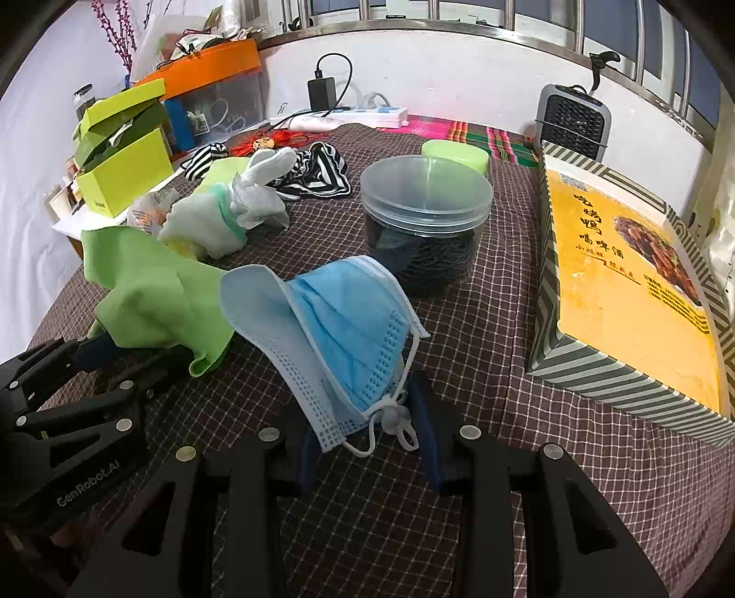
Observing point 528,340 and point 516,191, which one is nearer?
point 528,340

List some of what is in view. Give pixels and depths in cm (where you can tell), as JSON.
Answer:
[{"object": "blue face mask", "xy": [340, 336], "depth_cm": 9.9}, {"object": "yellow striped box", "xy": [634, 295]}, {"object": "lidded dark plastic tub", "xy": [425, 216], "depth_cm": 11.5}]

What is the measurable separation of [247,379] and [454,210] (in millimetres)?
125

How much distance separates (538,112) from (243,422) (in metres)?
0.504

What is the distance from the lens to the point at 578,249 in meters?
0.171

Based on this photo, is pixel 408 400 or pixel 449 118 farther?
pixel 449 118

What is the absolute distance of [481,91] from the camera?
14.91 inches

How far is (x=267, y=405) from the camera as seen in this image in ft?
0.393

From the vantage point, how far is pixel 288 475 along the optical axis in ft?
0.212

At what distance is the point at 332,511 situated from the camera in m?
0.089

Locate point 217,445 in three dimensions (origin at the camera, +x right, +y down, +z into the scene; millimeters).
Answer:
(-68, 63, 106)

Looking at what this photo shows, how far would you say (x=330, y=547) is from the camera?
7.9cm

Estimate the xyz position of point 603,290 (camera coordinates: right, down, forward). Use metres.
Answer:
(0.165, -0.012, 0.144)

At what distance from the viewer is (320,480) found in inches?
3.86

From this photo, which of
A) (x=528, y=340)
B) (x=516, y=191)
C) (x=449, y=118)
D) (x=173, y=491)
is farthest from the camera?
(x=449, y=118)

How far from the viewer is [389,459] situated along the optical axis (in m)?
0.103

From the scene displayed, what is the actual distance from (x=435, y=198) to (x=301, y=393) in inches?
3.97

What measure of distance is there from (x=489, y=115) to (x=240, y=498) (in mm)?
606
